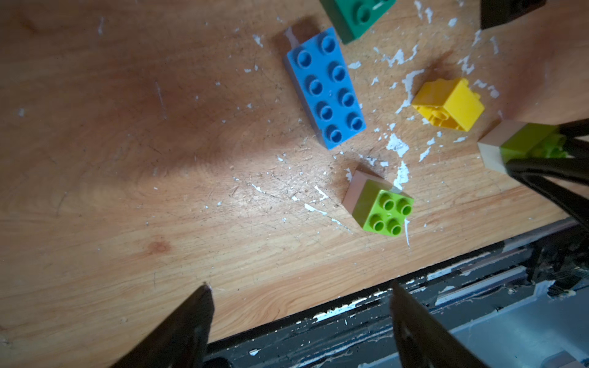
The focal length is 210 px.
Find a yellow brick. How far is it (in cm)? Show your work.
Location: (451, 106)
Endpoints: (433, 125), (466, 79)
Size in the image = sqrt((466 - 433)^2 + (125 - 79)^2) = 57 px
Real size ≈ 4.1 cm
Distance from the camera = focal length * real size / size in the image = 210 * 4.1 / 57 = 15.1 cm
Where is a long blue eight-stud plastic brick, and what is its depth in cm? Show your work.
Location: (316, 64)
Endpoints: (301, 101), (350, 79)
Size in the image = sqrt((350 - 301)^2 + (101 - 79)^2) = 54 px
Real size ≈ 3.4 cm
Distance from the camera = focal length * real size / size in the image = 210 * 3.4 / 54 = 13.2 cm
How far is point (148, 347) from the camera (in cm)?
6.2
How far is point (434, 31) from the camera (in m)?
0.153
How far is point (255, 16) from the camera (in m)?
0.127
